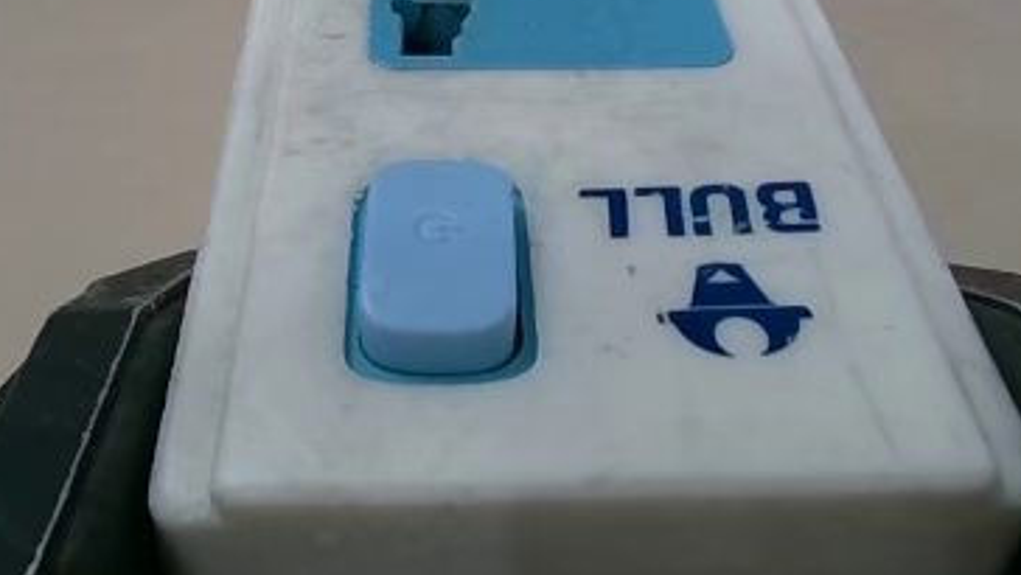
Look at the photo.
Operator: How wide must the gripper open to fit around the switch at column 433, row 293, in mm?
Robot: roughly 10 millimetres
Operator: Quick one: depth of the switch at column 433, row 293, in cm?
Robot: 6.9 centimetres, roughly.
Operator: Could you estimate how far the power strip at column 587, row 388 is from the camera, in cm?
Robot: About 6.7 centimetres from the camera.
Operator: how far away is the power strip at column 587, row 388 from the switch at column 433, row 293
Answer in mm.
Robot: They're about 11 millimetres apart.
